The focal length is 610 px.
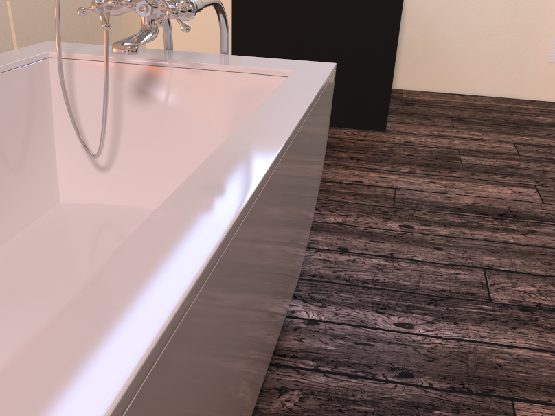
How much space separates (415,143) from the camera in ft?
10.3

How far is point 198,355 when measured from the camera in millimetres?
610

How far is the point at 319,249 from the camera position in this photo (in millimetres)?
2037

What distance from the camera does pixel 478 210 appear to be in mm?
2377

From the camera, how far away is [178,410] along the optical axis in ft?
1.87

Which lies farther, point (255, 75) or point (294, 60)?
point (294, 60)

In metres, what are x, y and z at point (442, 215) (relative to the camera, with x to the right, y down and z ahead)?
(0.64, 0.03, 2.32)

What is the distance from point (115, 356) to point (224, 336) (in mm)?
262

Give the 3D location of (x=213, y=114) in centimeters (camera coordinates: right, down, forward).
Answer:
(-16, -23, 152)

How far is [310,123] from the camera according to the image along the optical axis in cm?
122

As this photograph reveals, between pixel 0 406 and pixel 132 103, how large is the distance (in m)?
1.22

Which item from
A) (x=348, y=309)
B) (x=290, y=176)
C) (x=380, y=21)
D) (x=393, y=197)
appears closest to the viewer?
(x=290, y=176)

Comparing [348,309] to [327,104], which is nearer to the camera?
[327,104]

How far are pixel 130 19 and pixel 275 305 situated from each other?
141 inches

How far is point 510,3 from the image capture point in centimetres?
392

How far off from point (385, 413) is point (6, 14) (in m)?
2.60

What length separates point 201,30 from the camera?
14.5 feet

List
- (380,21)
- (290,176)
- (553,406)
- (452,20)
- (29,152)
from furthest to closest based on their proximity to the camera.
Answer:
(452,20) > (380,21) > (29,152) > (553,406) > (290,176)

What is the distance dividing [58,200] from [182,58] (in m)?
0.49

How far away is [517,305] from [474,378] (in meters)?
0.39

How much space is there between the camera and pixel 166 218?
0.68m

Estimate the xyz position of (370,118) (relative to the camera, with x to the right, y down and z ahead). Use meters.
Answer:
(0.51, -0.49, 3.30)
